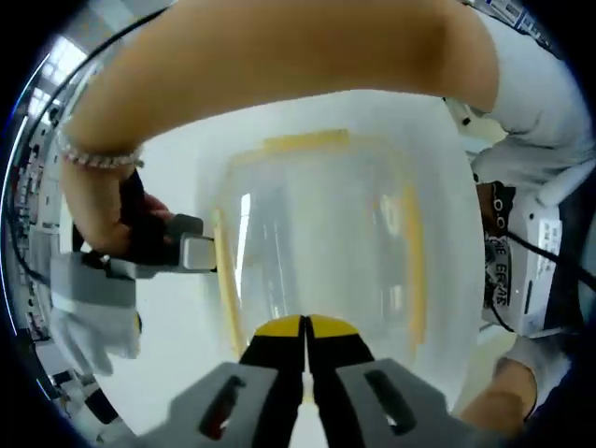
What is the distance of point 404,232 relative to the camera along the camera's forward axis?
0.632 ft

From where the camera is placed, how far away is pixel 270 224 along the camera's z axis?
21.0 cm

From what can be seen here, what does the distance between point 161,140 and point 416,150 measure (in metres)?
0.37

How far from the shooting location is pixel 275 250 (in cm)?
20.7

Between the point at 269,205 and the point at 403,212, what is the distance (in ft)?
0.48

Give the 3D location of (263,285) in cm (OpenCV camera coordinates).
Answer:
(-3.7, 6.7, 20.6)

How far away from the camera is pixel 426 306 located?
0.18 meters

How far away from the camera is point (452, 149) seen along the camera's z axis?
19.0cm

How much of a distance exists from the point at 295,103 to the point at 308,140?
2.41 inches

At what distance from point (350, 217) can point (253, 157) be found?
5.12 inches

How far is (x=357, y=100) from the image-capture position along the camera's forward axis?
0.690 ft

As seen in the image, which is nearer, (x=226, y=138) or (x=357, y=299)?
(x=357, y=299)

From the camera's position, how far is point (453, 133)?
0.626ft

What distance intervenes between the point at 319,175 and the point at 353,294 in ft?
0.43

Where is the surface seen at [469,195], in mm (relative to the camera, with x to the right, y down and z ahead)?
(224, -37, 183)

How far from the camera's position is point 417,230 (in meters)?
0.19

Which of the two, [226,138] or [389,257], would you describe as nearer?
[389,257]

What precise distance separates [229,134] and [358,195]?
0.582 ft

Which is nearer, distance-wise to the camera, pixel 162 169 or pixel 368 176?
pixel 368 176

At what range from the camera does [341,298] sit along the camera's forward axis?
0.20 meters

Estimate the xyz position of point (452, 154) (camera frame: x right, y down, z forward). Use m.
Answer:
(0.204, -0.092, 0.190)
